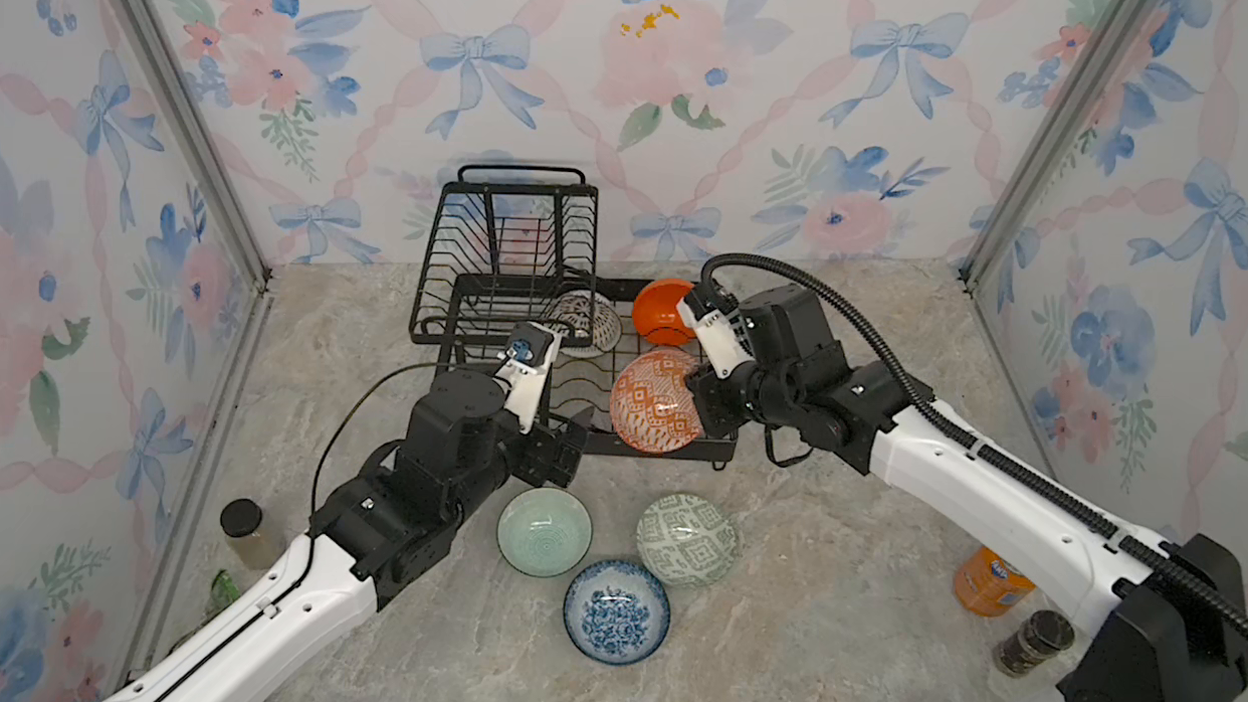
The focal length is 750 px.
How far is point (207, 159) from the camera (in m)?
1.062
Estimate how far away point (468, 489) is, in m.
0.587
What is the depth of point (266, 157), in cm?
109.4
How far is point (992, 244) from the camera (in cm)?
119.5
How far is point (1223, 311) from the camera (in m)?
0.795
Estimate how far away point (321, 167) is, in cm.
111.1
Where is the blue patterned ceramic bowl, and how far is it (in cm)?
(617, 611), 87.1 cm
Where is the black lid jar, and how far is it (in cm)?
(242, 519), 84.6 cm
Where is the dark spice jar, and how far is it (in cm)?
(1028, 648), 78.6 cm
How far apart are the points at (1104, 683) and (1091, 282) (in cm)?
73.6
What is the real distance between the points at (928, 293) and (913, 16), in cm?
44.6
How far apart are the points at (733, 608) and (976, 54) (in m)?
0.776
